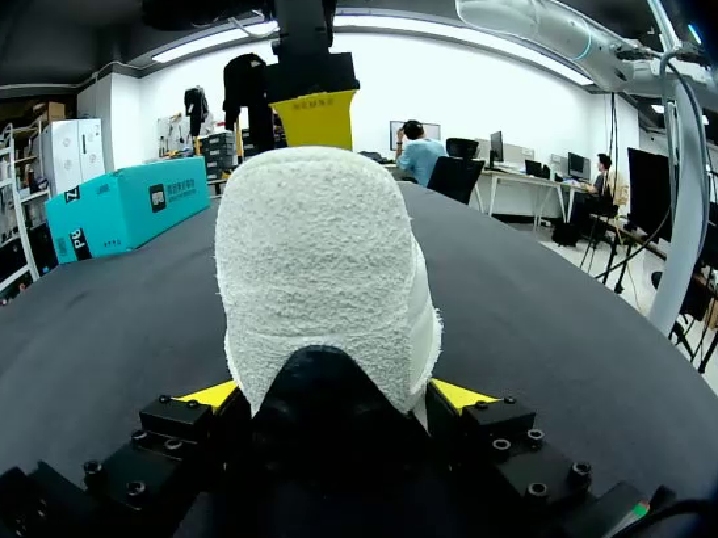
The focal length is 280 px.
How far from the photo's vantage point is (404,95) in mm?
2791

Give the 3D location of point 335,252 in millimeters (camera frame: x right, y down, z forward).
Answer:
(-6, -4, 71)

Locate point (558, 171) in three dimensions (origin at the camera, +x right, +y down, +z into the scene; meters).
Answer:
(3.066, -1.508, 3.234)

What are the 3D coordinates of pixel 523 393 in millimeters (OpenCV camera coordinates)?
(94, 68, 125)

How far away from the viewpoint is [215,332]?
181 mm

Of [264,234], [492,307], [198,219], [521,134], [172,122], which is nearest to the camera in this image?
[264,234]

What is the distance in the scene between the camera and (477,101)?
285.5cm

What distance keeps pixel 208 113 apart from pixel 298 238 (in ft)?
10.039

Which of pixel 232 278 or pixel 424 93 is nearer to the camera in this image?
pixel 232 278

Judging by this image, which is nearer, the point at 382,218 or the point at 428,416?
the point at 382,218

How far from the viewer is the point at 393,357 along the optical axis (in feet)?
0.259

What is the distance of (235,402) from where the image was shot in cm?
8.1

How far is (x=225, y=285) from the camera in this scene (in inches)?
2.94

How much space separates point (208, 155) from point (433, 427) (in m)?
3.135

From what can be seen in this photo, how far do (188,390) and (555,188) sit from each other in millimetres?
4503

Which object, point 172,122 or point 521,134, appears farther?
point 521,134

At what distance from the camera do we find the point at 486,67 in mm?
2667

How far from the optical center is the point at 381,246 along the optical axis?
74 mm

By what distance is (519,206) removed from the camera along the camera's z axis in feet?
11.233

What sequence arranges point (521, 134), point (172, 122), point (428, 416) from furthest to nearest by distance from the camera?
point (521, 134), point (172, 122), point (428, 416)

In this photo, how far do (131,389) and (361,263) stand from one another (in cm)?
16.8

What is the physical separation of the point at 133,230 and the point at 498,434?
0.566 metres

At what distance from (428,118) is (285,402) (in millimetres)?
3506
